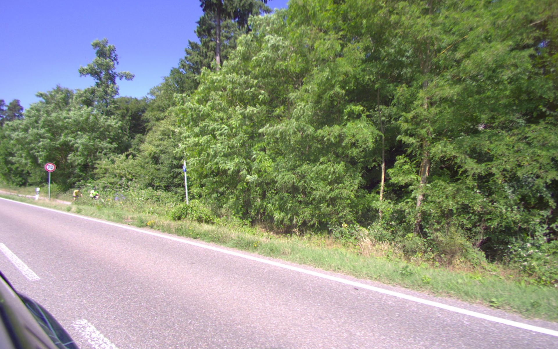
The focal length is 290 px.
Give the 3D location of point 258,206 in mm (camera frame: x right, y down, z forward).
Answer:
(-635, 1228, 11321)

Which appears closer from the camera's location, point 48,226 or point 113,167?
point 48,226

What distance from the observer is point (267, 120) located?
12.1 m

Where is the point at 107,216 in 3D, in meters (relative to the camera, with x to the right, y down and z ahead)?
(-6.25, 1.58, 10.86)

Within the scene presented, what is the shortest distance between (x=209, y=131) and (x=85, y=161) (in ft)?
93.7

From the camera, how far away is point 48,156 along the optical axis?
32208mm

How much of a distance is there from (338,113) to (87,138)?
109 feet

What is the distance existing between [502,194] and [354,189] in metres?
4.16

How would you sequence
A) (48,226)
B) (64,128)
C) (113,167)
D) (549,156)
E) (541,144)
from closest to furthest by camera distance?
1. (549,156)
2. (541,144)
3. (48,226)
4. (113,167)
5. (64,128)

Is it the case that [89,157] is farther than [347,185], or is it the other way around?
[89,157]

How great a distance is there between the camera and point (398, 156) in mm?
8193

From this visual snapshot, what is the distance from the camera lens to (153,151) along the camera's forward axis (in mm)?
28545

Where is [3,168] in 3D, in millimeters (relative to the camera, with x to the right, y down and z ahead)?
(-49240, -879, 52654)

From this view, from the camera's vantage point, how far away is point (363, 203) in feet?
34.1

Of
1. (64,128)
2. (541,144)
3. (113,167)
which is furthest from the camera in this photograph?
(64,128)

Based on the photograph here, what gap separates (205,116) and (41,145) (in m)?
29.6

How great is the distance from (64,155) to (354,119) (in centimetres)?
3930

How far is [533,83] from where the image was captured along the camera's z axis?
22.4 ft

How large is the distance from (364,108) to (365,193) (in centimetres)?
264

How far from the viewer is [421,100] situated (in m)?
7.97

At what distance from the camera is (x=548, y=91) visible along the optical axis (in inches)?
265

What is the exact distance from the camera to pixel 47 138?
32.4 m

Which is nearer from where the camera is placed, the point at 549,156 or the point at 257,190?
the point at 549,156
